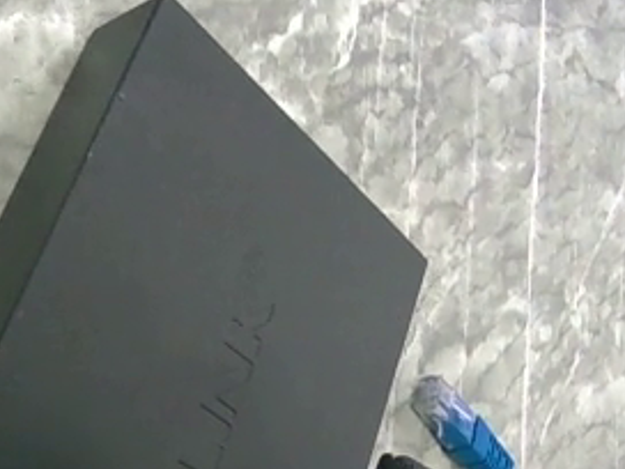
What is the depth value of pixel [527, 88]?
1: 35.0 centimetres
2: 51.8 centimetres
1
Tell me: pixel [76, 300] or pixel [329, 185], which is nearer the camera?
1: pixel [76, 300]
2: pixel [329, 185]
1
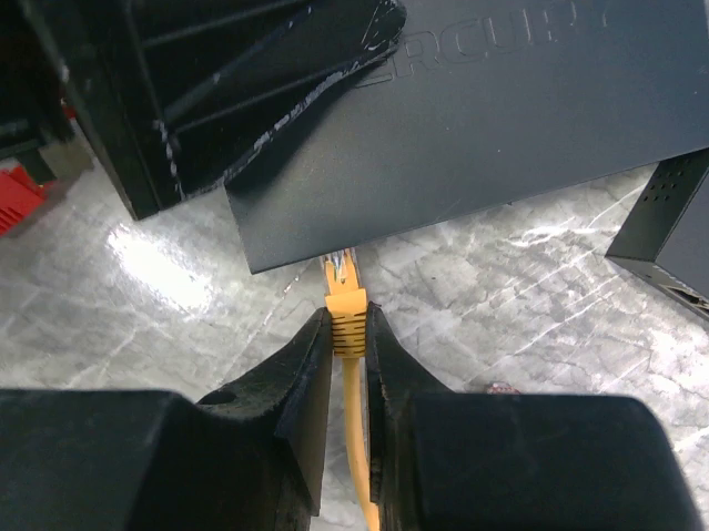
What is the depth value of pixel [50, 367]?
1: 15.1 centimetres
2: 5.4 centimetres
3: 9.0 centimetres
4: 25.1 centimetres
1
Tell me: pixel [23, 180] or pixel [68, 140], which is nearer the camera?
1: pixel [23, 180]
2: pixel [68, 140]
2
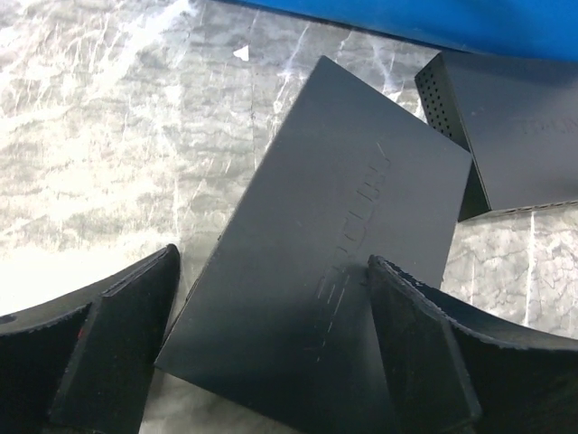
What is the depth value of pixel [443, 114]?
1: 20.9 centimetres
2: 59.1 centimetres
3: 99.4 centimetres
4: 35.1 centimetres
1
